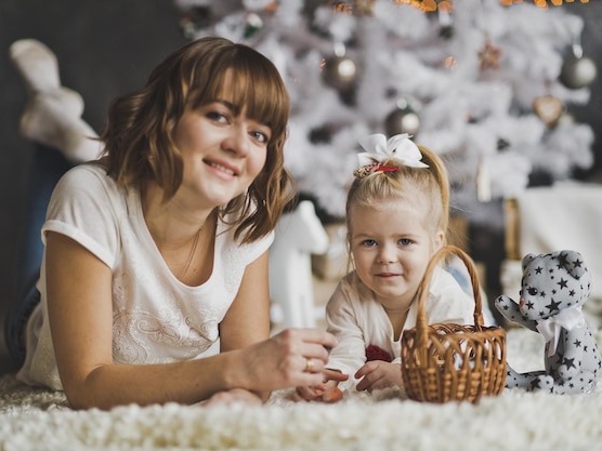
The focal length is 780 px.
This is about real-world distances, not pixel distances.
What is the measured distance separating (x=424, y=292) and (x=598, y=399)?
0.89ft

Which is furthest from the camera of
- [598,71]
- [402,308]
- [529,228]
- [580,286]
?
[598,71]

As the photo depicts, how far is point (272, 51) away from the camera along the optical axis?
8.63 ft

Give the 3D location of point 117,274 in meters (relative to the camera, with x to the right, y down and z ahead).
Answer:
(-0.29, 0.08, 1.25)

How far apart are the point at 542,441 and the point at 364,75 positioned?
1986 mm

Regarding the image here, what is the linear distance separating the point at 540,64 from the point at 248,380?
2.05 m

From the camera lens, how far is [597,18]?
126 inches

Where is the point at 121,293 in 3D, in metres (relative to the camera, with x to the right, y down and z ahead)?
(-0.29, 0.11, 1.27)

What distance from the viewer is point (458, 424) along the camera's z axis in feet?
2.95

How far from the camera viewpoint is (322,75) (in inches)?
106

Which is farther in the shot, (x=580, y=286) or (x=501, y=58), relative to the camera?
(x=501, y=58)

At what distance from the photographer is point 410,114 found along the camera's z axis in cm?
259

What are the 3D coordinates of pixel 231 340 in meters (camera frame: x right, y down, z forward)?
(-0.12, 0.20, 1.36)

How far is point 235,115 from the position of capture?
1177mm

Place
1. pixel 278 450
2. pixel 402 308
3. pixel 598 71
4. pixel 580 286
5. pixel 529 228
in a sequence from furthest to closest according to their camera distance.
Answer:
1. pixel 598 71
2. pixel 529 228
3. pixel 402 308
4. pixel 580 286
5. pixel 278 450

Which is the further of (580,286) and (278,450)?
(580,286)

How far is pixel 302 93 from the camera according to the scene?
2715mm

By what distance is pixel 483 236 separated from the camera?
323 centimetres

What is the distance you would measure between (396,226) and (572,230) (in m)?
1.47

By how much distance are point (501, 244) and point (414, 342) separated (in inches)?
91.7

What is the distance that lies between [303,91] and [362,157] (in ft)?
4.36

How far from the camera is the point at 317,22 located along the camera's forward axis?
2670 mm

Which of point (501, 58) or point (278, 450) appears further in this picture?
point (501, 58)
